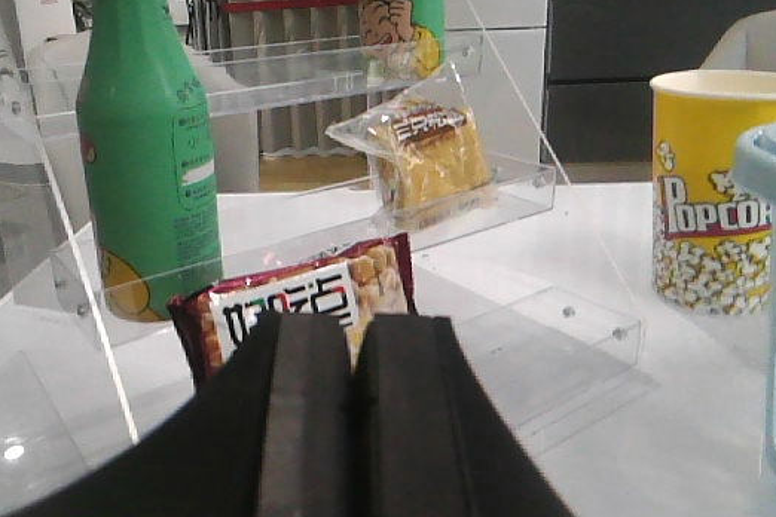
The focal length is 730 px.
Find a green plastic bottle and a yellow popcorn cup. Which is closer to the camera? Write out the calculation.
Green plastic bottle: pixel (141, 98), depth ≈ 35.1 cm
Yellow popcorn cup: pixel (709, 226), depth ≈ 55.6 cm
Comparison: 35.1 < 55.6
Answer: green plastic bottle
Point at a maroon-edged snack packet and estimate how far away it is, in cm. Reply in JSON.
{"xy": [357, 281], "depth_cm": 39.3}
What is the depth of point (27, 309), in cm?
63.2
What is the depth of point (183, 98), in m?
0.361
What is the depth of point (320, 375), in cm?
9.8
